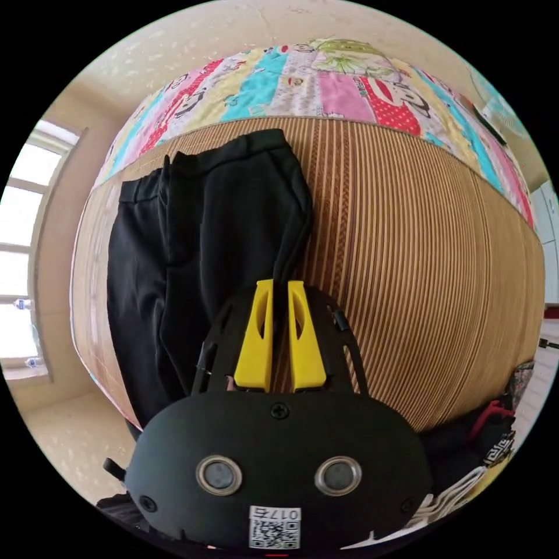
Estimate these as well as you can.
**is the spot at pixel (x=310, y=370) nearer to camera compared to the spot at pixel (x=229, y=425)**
No.

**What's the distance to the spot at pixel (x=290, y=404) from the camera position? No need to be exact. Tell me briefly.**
Depth: 0.05 m.

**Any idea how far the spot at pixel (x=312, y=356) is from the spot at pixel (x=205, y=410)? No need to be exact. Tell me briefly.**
It's about 0.05 m.

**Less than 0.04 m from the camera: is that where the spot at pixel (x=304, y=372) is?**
No.

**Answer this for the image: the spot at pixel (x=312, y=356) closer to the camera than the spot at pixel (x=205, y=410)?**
No.

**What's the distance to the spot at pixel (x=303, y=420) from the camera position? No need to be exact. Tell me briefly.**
That's 0.04 m.

